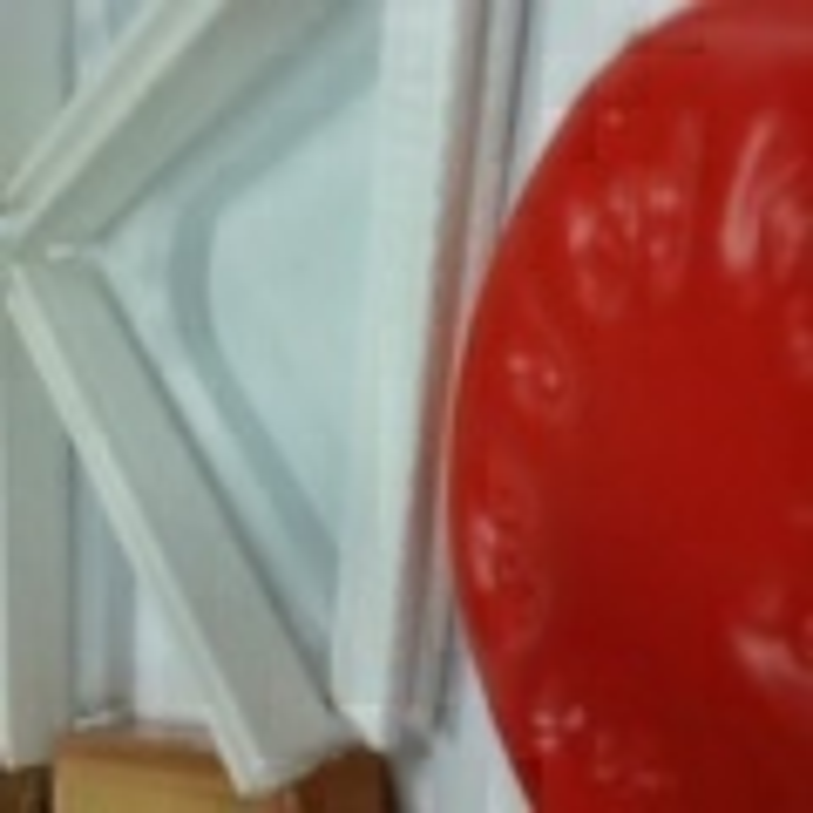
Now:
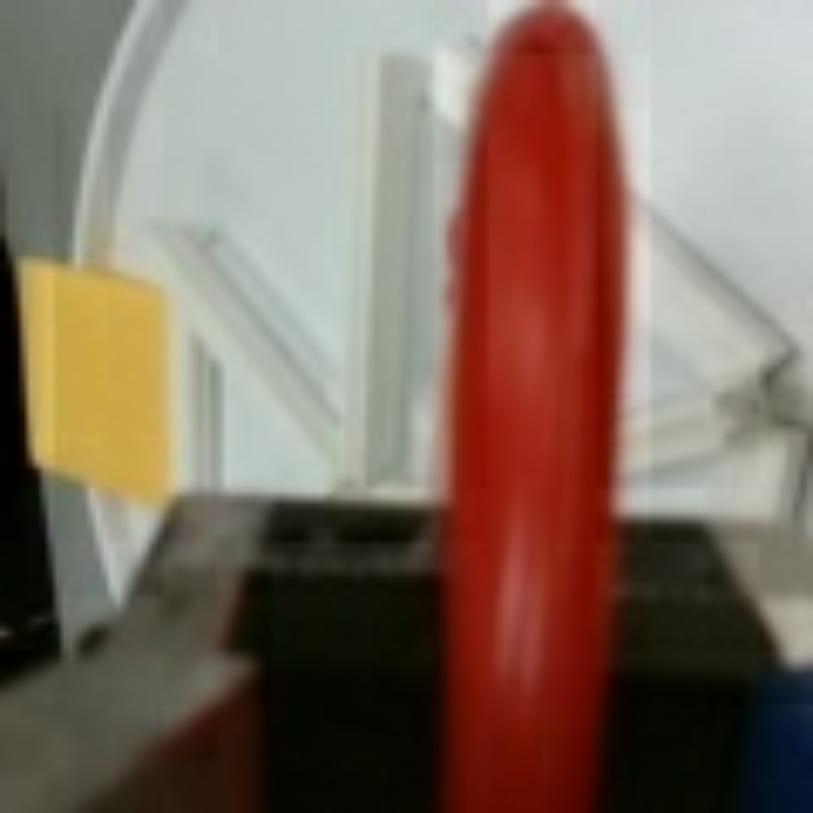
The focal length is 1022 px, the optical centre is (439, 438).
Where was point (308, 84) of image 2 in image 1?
out of view
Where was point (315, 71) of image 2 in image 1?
out of view
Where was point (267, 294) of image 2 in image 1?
out of view
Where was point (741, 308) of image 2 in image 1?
out of view
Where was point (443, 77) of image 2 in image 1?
out of view
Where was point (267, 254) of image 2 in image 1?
out of view
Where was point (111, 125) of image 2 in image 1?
out of view
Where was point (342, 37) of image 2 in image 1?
out of view
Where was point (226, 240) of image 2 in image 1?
out of view
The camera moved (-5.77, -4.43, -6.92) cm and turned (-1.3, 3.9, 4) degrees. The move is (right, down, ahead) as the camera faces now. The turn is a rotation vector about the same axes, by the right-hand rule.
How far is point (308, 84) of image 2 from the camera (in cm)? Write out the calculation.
In image 1: out of view, so can't triangulate
Depth by eye: about 21.6 cm
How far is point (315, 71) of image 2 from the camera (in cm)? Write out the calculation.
In image 1: out of view, so can't triangulate
Depth by eye: about 21.5 cm
